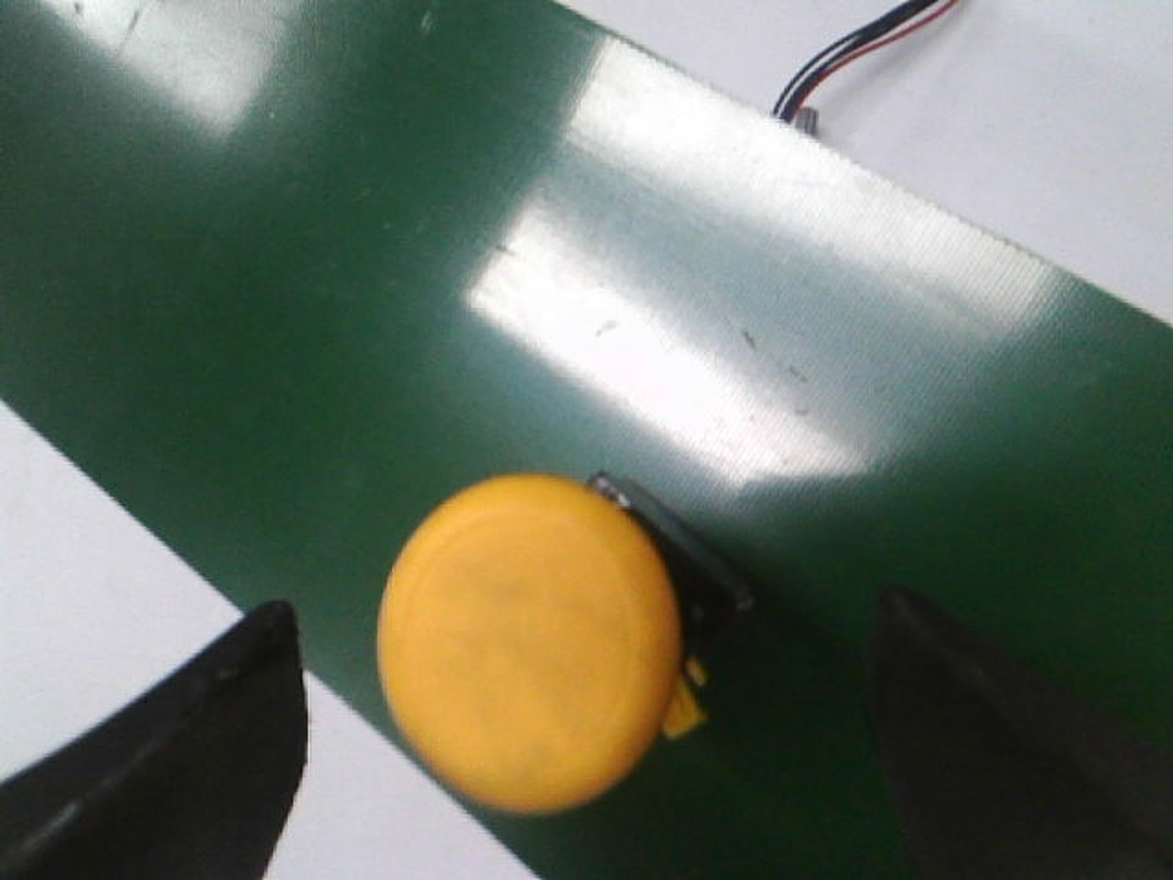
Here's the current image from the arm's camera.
Q1. Do you know how wide the yellow button seen at (532, 622) is?
A1. 40 millimeters

Q2. Distance of the yellow button seen at (532, 622) from the lens?
A2. 115 millimeters

